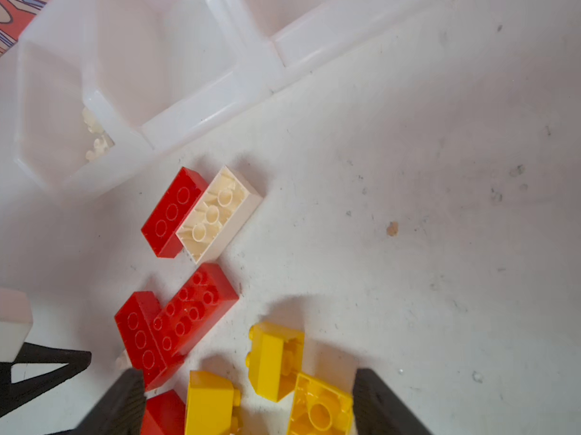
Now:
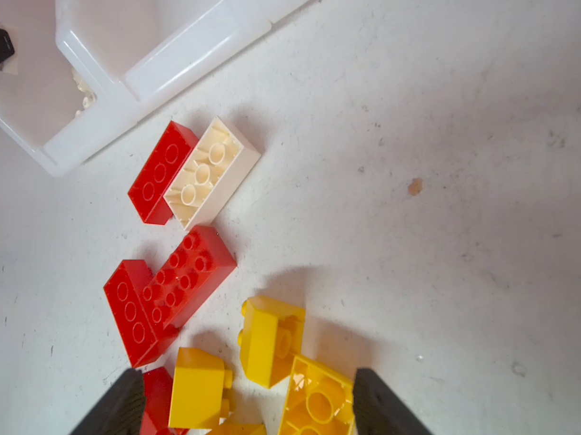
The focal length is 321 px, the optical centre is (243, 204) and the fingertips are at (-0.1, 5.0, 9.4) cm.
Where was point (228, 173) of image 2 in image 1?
[235, 214]
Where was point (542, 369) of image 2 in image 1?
[495, 376]
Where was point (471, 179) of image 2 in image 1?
[435, 224]
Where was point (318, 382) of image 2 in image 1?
[318, 395]
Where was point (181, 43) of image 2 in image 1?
[194, 103]
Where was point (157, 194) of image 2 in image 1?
[169, 231]
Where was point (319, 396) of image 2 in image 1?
[319, 407]
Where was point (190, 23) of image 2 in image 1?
[202, 88]
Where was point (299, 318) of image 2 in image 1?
[299, 340]
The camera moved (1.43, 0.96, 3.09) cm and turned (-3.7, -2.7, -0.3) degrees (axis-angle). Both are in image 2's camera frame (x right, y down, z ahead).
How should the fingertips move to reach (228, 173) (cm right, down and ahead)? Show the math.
Match in image 1: (235, 214)
Lens distortion: small
Corrected for the turn = (235, 214) rotated by (3.7, 2.7, 0.3) degrees = (250, 193)
Disparity in x = 250 − 228 = 22 px
Pixels from centre = 250 − 243 = 7 px
Depth = (focal length × move right − pixels from centre × move ahead) / disparity = (321 × 1.43 − 7 × 3.09) / 22 = (459.03 − 21.63) / 22 = 437.4 / 22 = 19.9 cm
Right of the camera = (x − centre x) × depth / focal length = (228 − 243) × 19.9 / 321 = -0.9 cm
Down from the camera = (y − centre y) × depth / focal length = (173 − 204) × 19.9 / 321 = -1.9 cm
Offset = (right, down, depth) − fingertips = (-0.9, -1.9, 19.9) − (-0.1, 5.0, 9.4) = (-0.8, -6.9, 10.5) cm
Between the fingers? no
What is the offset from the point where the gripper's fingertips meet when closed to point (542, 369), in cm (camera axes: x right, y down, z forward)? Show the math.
Match in image 1: (495, 376)
Lens distortion: small
Corrected for the turn = (495, 376) rotated by (3.7, 2.7, 0.3) degrees = (511, 357)
Disparity in x = 511 − 542 = -31 px
Pixels from centre = 511 − 243 = 268 px
Depth = (focal length × move right − pixels from centre × move ahead) / disparity = (321 × 1.43 − 268 × 3.09) / (-31) = (459.03 − 828.12) / (-31) = -369.09 / (-31) = 11.9 cm
Right of the camera ≈ 11.2 cm
Down from the camera ≈ 5.8 cm
Offset = (right, down, depth) − fingertips = (11.2, 5.8, 11.9) − (-0.1, 5.0, 9.4) = (11.3, 0.8, 2.5) cm
Between the fingers? no
